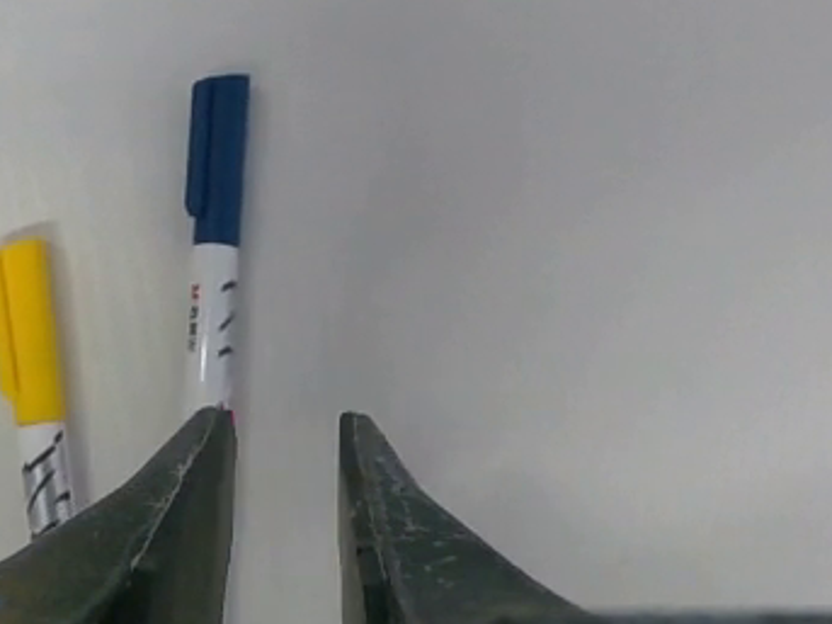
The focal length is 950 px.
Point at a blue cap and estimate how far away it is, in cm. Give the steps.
Location: (217, 137)
Edge pixels: (211, 242), (222, 75)
Size in pixels = √((222 - 211)² + (242 - 75)²) = 167 px
Actual size ≈ 3.9 cm
Depth = focal length · actual size / size in pixels = 950 · 3.9 / 167 = 22.2 cm
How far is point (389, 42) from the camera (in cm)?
23.4
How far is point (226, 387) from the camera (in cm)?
21.7
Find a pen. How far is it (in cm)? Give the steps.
Location: (18, 278)
Edge pixels: (1, 391), (62, 384)
Size in pixels = √((62 - 1)² + (391 - 384)²) = 61 px
Actual size ≈ 1.3 cm
Depth = focal length · actual size / size in pixels = 950 · 1.3 / 61 = 20.2 cm
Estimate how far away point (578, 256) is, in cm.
23.4
